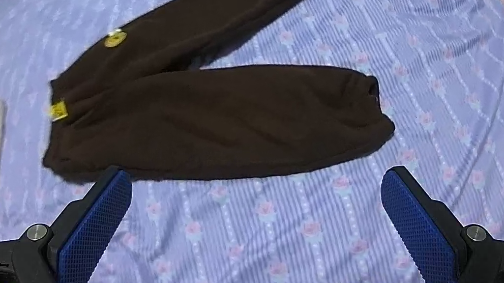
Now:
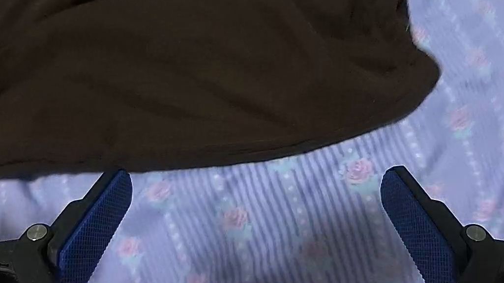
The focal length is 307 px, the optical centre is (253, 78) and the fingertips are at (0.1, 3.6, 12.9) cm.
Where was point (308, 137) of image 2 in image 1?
[312, 161]
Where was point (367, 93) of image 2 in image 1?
[346, 139]
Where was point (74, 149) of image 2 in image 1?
[162, 163]
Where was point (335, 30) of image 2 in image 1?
[330, 102]
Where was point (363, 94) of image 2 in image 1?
[344, 139]
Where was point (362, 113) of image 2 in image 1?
[343, 149]
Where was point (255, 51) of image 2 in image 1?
[284, 111]
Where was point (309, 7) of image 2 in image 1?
[316, 88]
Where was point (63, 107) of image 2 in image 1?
[154, 136]
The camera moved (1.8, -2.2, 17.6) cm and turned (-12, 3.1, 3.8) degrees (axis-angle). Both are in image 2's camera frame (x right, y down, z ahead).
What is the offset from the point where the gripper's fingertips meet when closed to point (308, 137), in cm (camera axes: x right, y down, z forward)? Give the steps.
Same point in image 1: (312, 161)
Lens distortion: too large to triangulate
Estimated depth ≈ 21.7 cm
Right of the camera ≈ 4.0 cm
Down from the camera ≈ 4.3 cm
From the fingertips = (right, down, depth) - fingertips = (4.0, 4.3, 21.7) - (0.1, 3.6, 12.9) = (3.9, 0.7, 8.8) cm
Between the fingers? no
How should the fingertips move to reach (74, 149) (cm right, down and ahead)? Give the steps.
Same point in image 1: (162, 163)
Lens distortion: too large to triangulate
Estimated depth ≈ 23.2 cm
Right of the camera ≈ -15.9 cm
Down from the camera ≈ 6.3 cm
From the fingertips = (right, down, depth) - fingertips = (-15.9, 6.3, 23.2) - (0.1, 3.6, 12.9) = (-16.0, 2.7, 10.3) cm
Between the fingers? no
